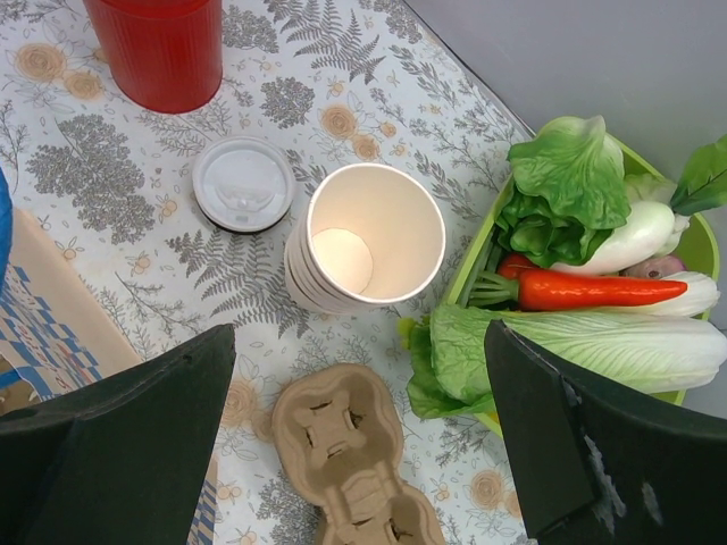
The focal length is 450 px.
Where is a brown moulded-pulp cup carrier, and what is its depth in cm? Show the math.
Location: (336, 426)
Edges: (296, 489), (403, 449)
Size in the image = √((403 - 296)² + (489 - 449)²) = 114 px
Physical size ≈ 9.5 cm
Distance = focal length · physical size / size in the image = 450 · 9.5 / 114 = 37.5 cm
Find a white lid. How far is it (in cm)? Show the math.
Location: (243, 181)
Edges: (193, 184), (294, 184)
Size in the image = 294 - 193 = 101 px
Physical size ≈ 9.1 cm
Distance = focal length · physical size / size in the image = 450 · 9.1 / 101 = 40.5 cm
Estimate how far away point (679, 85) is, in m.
0.44
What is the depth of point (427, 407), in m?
0.36
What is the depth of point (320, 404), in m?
0.41
